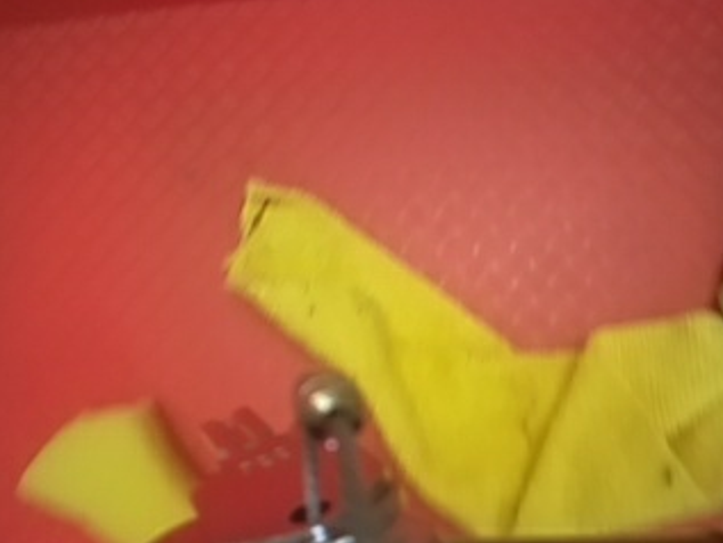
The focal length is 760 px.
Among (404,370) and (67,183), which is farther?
(67,183)

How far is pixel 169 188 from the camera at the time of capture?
25.7cm

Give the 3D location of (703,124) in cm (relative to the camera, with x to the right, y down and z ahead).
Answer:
(10.8, -4.7, 23.8)

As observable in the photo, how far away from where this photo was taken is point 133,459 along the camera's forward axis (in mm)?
216

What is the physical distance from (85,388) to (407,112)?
14.1 cm

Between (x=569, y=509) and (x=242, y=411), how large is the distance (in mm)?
108

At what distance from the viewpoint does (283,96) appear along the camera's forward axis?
0.256m

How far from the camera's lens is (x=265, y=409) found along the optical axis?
24.4cm

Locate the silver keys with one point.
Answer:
(327, 480)

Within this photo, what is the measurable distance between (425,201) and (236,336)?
0.075 meters

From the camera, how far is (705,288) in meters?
0.231

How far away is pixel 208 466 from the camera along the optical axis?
0.243 m

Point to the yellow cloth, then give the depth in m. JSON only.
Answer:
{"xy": [475, 398], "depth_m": 0.219}

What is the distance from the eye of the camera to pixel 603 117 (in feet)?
0.795

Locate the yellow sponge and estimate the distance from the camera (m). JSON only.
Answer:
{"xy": [108, 475], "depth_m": 0.216}

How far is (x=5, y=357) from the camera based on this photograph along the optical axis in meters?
0.258

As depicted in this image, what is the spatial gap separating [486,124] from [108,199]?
128 mm

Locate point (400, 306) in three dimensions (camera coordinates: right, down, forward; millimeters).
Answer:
(11, 10, 224)

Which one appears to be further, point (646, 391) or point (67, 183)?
point (67, 183)
